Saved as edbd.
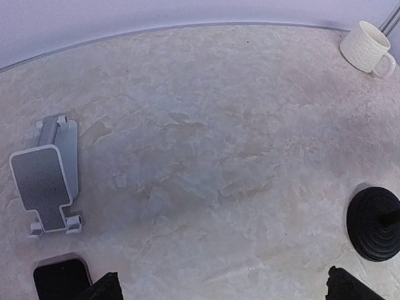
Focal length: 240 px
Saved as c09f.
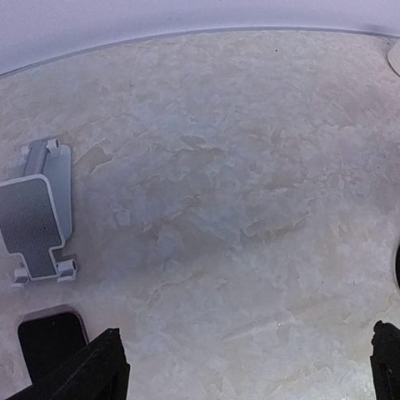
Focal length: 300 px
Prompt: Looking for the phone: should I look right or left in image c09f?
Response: left

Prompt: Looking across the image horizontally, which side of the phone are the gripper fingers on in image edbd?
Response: right

